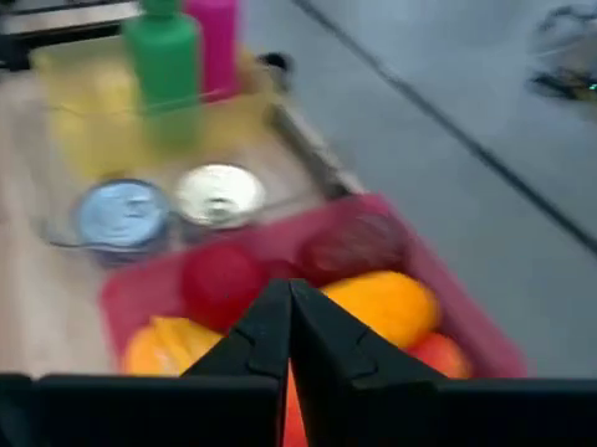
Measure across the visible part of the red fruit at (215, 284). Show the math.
Physical size ≈ 6.4 cm
Endpoints: (189, 317), (243, 249)
Apparent size = √((243 − 189)² + (317 − 249)²) = 87 px
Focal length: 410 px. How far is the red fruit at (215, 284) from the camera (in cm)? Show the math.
Depth = focal length × physical size ÷ apparent size = 410 × 6.4 ÷ 87 = 30.2 cm
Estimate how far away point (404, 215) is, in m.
1.616
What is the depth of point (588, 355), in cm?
126.7
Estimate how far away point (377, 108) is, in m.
2.076
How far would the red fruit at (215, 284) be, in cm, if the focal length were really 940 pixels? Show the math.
Depth = focal length × physical size ÷ apparent size = 940 × 6.4 ÷ 87 = 69.1 cm
